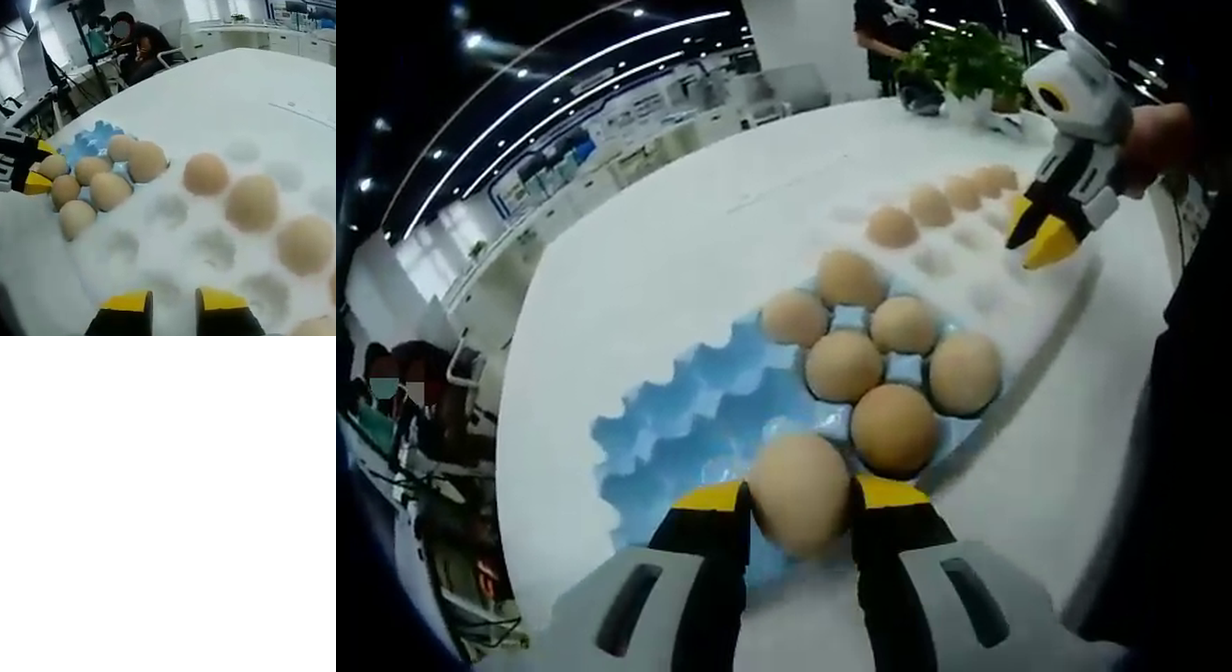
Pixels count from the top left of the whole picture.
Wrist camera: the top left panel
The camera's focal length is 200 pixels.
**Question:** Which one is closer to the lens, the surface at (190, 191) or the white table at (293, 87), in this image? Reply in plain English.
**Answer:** That's the surface at (190, 191).

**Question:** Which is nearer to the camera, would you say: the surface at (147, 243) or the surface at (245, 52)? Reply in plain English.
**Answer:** The surface at (147, 243) is in front.

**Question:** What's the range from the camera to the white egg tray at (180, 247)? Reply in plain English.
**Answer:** 5.5 in from the camera.

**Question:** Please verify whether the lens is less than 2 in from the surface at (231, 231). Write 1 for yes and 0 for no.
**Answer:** 0

